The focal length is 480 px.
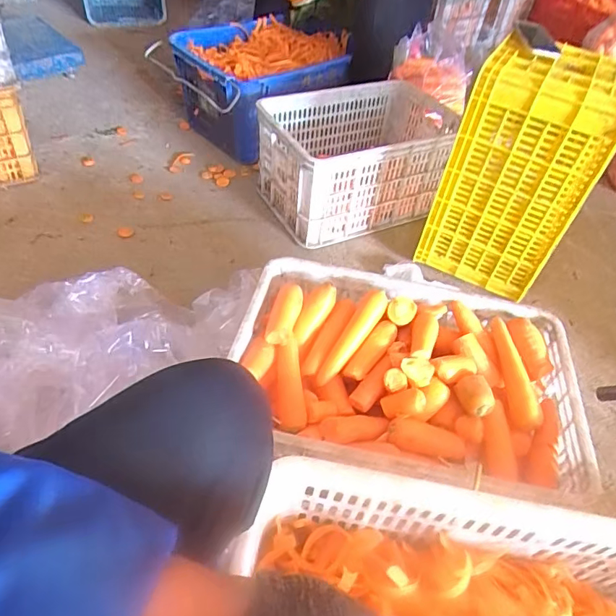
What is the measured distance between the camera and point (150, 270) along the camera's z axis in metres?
1.226

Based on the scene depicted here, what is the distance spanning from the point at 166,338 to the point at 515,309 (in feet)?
1.992

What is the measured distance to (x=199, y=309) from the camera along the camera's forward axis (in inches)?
39.64

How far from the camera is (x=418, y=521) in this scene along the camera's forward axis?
1.964ft

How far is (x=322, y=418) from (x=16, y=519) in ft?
1.538

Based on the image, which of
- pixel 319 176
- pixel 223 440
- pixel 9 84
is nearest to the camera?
pixel 223 440

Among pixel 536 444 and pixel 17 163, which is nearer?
pixel 536 444

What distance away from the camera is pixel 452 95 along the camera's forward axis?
1.510 m

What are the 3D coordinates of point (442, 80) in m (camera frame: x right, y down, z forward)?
(0.409, -0.694, 1.455)

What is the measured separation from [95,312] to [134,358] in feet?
0.668

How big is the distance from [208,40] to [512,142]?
1108 millimetres

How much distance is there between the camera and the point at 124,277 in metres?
0.916

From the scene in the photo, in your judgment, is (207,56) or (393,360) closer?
(393,360)

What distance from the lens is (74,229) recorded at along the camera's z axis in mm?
1307

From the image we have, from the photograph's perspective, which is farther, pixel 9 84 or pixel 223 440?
pixel 9 84

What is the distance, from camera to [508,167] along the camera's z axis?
3.380 ft

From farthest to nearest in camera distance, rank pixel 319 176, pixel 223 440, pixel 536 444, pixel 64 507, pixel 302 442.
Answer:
pixel 319 176
pixel 536 444
pixel 302 442
pixel 223 440
pixel 64 507

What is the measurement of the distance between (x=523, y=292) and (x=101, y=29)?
2157mm

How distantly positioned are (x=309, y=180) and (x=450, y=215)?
0.357 metres

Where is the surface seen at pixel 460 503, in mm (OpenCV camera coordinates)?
(176, 225, 549)

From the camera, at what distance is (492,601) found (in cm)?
57.8

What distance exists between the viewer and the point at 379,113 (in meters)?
1.503

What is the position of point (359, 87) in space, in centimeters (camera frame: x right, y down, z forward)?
(15.3, -65.3, 141.3)
